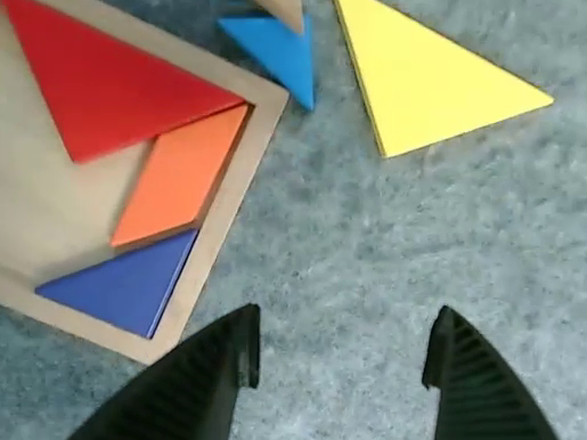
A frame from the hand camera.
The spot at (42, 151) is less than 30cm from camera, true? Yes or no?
yes
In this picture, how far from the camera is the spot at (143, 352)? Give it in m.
0.203m
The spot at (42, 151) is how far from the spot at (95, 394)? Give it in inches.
4.0in
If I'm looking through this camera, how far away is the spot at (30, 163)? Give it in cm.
19.9cm
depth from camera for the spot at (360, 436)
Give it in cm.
22.2cm
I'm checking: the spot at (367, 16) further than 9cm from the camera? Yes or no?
yes
